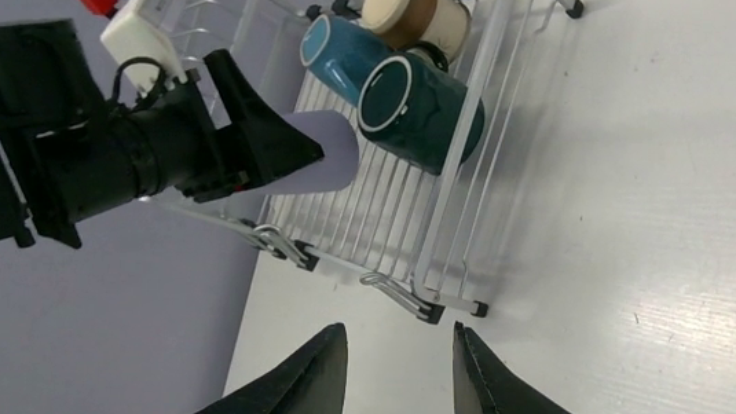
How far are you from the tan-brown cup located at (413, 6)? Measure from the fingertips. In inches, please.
Roughly 16.8 in.

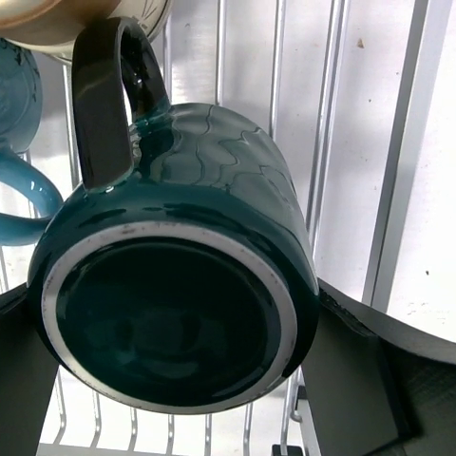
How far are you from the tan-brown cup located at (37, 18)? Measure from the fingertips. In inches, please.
Roughly 3.8 in.

